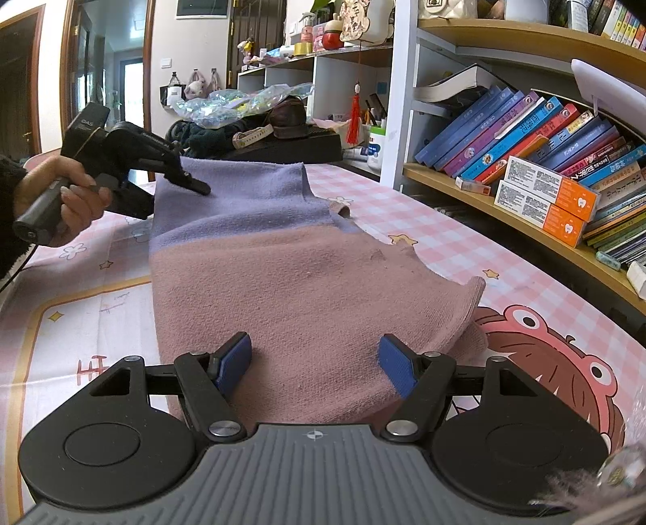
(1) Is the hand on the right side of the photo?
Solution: No, it's on the left.
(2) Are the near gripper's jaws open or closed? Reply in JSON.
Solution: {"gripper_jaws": "open"}
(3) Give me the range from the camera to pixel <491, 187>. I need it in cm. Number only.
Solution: 42.6
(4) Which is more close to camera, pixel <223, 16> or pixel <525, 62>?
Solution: pixel <525, 62>
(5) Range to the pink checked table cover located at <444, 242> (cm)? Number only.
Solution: 34.7
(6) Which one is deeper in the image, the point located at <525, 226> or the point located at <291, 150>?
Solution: point located at <291, 150>
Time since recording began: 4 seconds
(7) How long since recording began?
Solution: It has been 4 seconds since recording began.
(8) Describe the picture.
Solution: A gripper camera looks over a table where a two-tone cloth lies on a patterned cover, with a hand holding another black gripper at the left and shelves of books at the right.
